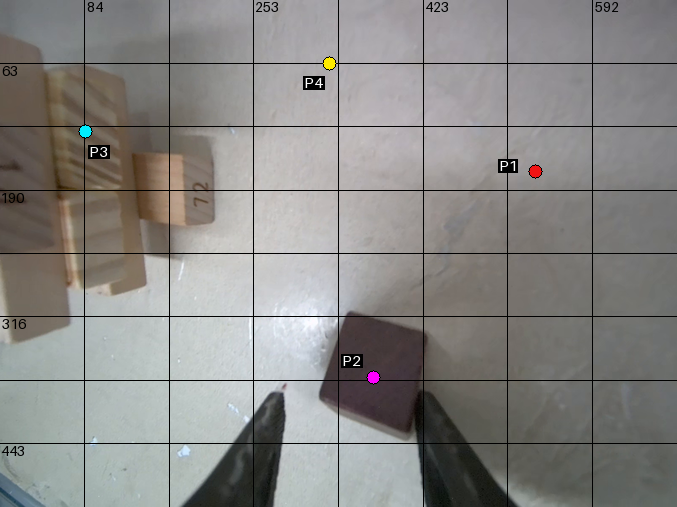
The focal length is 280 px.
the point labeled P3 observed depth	0.086 m.
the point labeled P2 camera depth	0.093 m.
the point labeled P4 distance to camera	0.094 m.
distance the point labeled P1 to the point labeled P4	0.071 m.
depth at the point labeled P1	0.077 m.
